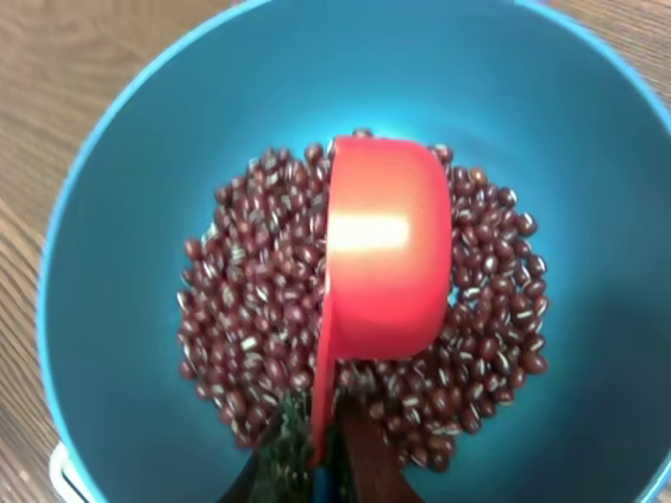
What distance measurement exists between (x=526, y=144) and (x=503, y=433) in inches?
3.69

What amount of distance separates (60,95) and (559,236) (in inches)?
11.85

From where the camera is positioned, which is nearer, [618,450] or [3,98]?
[618,450]

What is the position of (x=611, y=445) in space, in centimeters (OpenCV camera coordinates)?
(6.3, 4.4, 10.3)

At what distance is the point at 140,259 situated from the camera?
0.508 feet

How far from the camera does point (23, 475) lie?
213 mm

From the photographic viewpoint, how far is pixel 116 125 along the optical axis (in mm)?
139

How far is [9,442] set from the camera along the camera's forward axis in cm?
21.9

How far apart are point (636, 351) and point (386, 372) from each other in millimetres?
70

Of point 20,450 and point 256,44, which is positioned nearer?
point 256,44

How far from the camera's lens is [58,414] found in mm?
110

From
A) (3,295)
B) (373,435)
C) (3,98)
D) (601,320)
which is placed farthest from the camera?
(3,98)

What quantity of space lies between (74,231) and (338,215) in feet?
0.278

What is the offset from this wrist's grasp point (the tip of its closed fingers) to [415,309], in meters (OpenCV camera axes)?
(0.019, -0.021, 0.007)

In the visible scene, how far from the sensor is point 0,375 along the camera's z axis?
23.2cm

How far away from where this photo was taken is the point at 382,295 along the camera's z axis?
0.327ft

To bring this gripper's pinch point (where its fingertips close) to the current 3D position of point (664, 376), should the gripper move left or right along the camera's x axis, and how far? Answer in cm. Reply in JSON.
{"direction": "right", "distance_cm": 7.3}

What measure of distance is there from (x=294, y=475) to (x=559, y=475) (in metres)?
0.082

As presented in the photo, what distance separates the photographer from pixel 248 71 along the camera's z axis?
15.7 cm

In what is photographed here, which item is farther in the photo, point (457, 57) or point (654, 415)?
point (457, 57)

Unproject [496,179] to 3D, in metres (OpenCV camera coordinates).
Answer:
(0.060, -0.027, 0.168)

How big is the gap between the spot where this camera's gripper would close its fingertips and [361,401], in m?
0.055

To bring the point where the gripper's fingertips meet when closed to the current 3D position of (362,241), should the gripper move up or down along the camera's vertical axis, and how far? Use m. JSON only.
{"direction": "up", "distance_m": 0.037}

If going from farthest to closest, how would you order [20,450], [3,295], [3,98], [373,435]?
[3,98], [3,295], [20,450], [373,435]

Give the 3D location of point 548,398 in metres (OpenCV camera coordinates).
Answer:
(0.064, 0.044, 0.137)

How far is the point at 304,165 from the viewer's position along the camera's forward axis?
0.181 m
